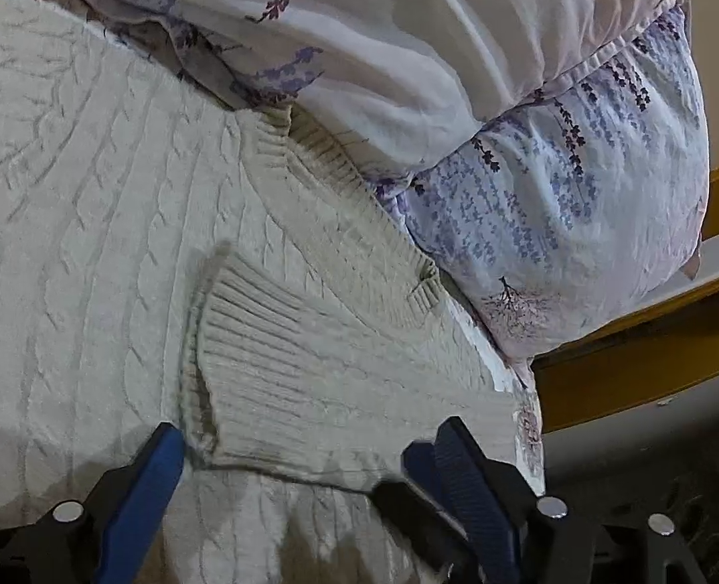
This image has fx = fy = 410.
What's the spatial distance between the pillows at (447, 17) and the folded-in cuff at (260, 366)? Answer in centimetres. Format: JSON

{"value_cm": 19.6}

I want to know how far pixel (351, 376) is from pixel (435, 52). Answer in centimetres. Format: JSON

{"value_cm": 18.3}

Compare the depth of the folded-in cuff at (260, 366) and the pillows at (447, 17). Which is farther? Format: JSON

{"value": "pillows"}

Please tell me the depth of pixel (351, 376) as seen from the camera. Answer in centimetres. Format: JSON

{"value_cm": 20.1}

Pixel (244, 3) — depth? Answer in centimetres. Format: JSON

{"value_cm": 14.8}

From the viewpoint of this shot, is pixel (380, 322) under 10 centimeters away? Format: JSON

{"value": false}

